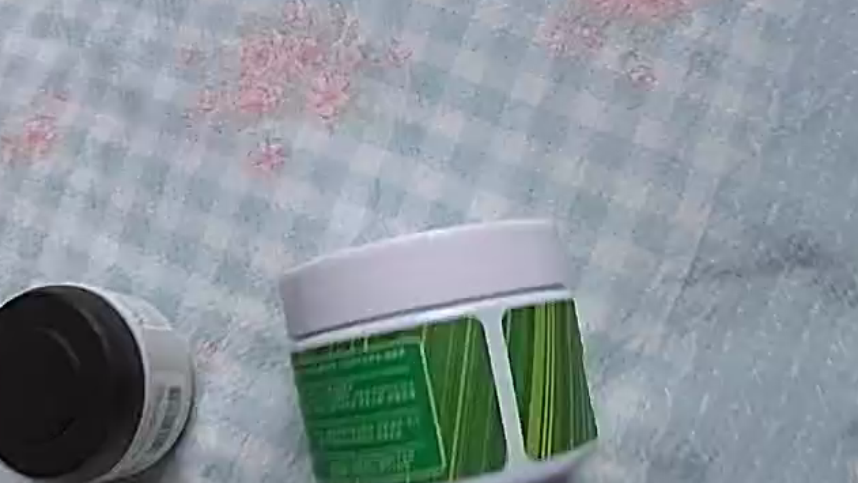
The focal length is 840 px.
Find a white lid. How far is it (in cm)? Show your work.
Location: (462, 264)
Edges: (282, 301), (559, 246)
Span in pixels = √((559 − 282)² + (301 − 246)²) = 282 px
Real span ≈ 6.3 cm
Depth = focal length × real span / span in pixels = 840 × 6.3 / 282 = 18.8 cm
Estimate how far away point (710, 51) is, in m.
0.221
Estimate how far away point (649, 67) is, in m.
0.224
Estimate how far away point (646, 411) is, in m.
0.223
